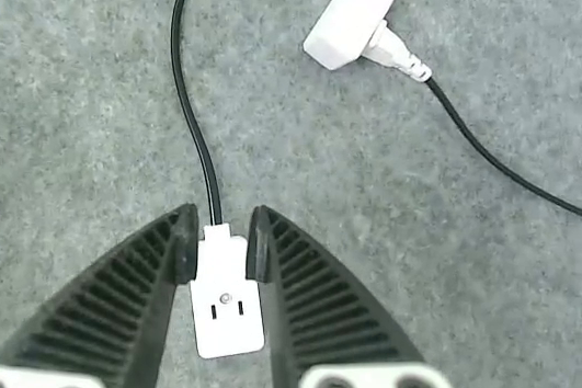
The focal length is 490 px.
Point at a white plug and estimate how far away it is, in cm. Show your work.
Position in the image: (227, 317)
Opposite edges: (217, 225), (232, 354)
Size in pixels = √((232 − 217)² + (354 − 225)²) = 130 px
Physical size ≈ 5.6 cm
Distance = focal length × physical size ÷ size in pixels = 490 × 5.6 ÷ 130 = 21.1 cm
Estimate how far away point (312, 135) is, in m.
0.246
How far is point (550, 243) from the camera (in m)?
0.265
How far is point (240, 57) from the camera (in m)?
0.242
